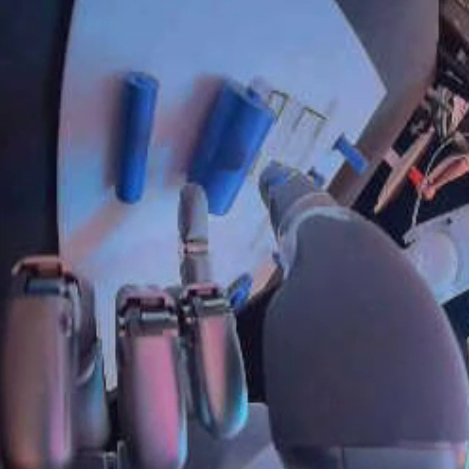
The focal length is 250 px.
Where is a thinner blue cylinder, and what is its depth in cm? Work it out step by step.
Position in the image: (133, 135)
Opposite edges: (124, 203), (142, 73)
Size in pixels = √((142 − 124)² + (203 − 73)²) = 131 px
Real size ≈ 5.1 cm
Depth = focal length × real size ÷ size in pixels = 250 × 5.1 ÷ 131 = 9.7 cm
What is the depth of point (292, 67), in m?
0.156
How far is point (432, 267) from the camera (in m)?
0.346
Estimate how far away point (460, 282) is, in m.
0.338
